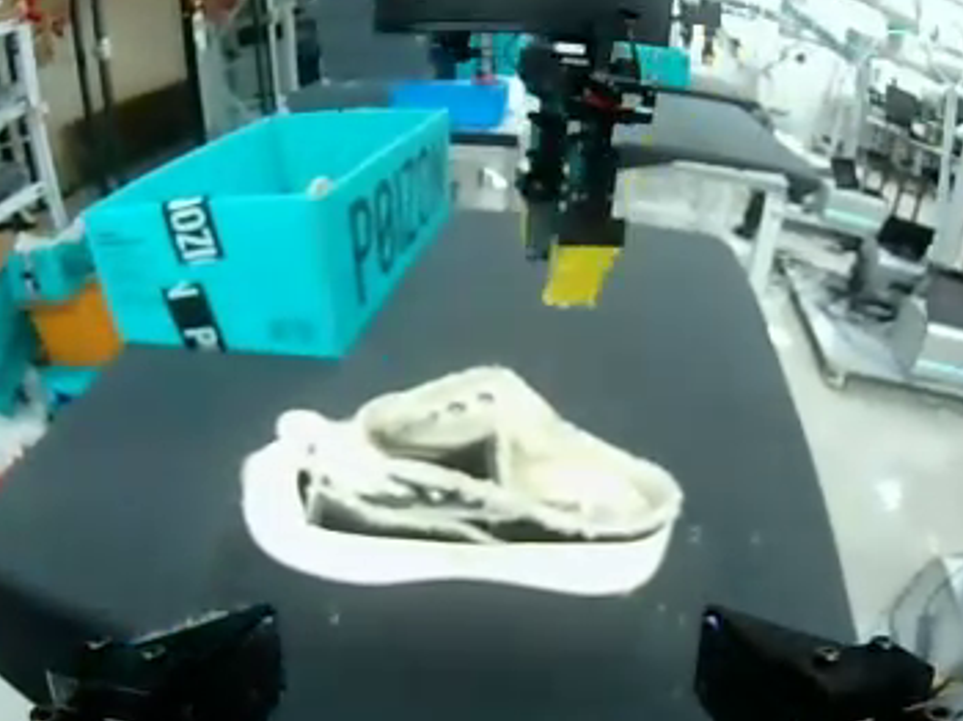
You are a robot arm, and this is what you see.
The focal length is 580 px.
How wide do my fingers need to spread to hold the shoe, in centimeters? A rough figure will do.
Approx. 12cm.
Report the depth value at the shoe. (Unit: centimeters) A rough figure will do.
Approx. 27cm.
Using depth, how far is the shoe at (455, 480) from the shoebox at (260, 246), in centimeters? A rough figure will do.
Approx. 31cm.
